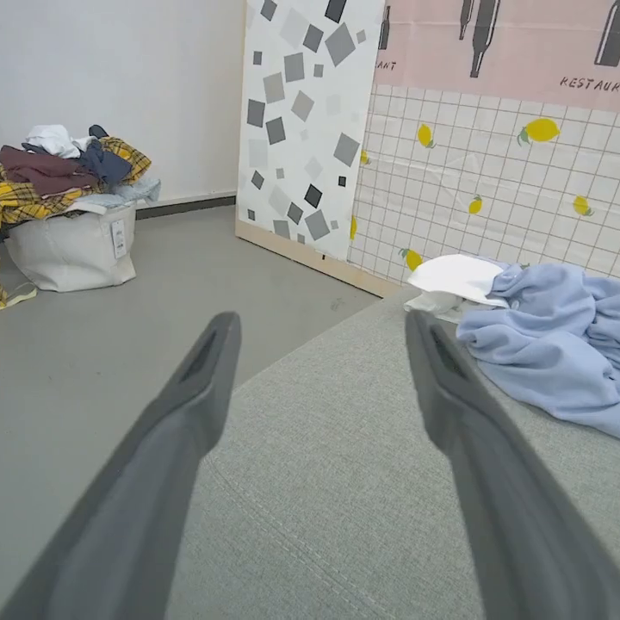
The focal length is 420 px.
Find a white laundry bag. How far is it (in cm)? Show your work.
Location: (68, 251)
Edge pixels: (16, 263), (133, 242)
Size in pixels = sqrt((133 - 16)**2 + (263 - 242)**2) = 119 px
Actual size ~ 32.9 cm
Distance from the camera = focal length * actual size / size in pixels = 420 * 32.9 / 119 = 116.1 cm
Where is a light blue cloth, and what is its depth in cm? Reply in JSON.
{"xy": [569, 350], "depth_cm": 33.7}
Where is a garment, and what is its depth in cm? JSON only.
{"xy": [52, 173], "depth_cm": 104.2}
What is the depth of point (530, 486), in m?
0.061
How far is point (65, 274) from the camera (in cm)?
119.6
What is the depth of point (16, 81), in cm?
130.6
